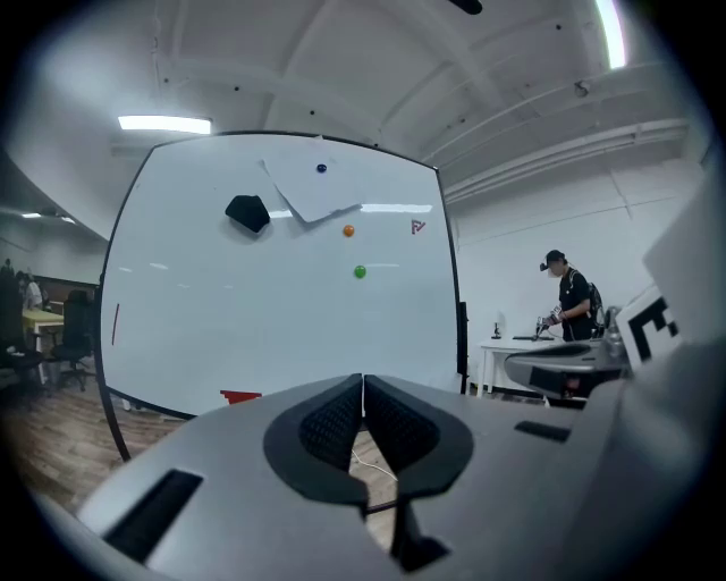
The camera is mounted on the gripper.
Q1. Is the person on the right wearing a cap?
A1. Yes, a dark cap.

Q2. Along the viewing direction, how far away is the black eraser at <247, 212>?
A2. about 13.9 inches

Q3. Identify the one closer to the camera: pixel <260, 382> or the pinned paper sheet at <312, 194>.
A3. pixel <260, 382>

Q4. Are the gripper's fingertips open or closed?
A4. Closed

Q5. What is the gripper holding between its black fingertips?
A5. The gripper isn't holding anything.

